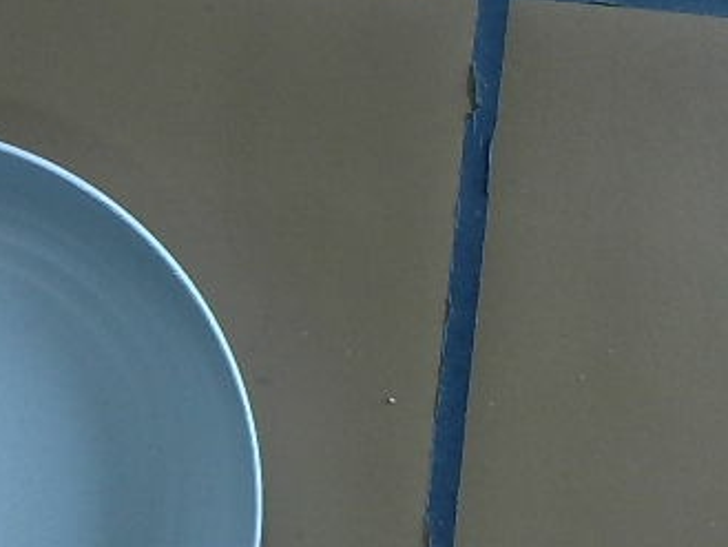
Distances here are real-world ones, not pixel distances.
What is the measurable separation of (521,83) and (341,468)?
14.0 cm

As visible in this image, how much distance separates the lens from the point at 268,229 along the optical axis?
0.339 metres

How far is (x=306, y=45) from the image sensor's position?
33.6 cm

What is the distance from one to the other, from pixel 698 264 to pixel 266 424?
0.500 feet

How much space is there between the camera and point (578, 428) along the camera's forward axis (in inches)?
13.33

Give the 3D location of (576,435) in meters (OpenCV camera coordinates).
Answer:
(0.070, 0.053, 0.339)

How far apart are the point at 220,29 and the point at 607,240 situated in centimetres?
14.6

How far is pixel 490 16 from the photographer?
33.3cm

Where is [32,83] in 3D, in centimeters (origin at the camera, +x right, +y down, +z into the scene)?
(-10.9, -6.3, 33.9)

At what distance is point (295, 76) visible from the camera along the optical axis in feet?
1.103

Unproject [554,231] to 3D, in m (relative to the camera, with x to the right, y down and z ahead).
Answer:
(0.063, -0.014, 0.336)

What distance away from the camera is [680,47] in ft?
1.089

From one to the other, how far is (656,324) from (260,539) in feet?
0.474

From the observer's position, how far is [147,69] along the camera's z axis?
0.338m

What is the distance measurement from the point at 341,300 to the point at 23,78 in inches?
5.01

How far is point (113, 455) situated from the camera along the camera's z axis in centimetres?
34.0

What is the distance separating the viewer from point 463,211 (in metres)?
0.337

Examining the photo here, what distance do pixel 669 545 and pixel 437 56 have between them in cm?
18.0
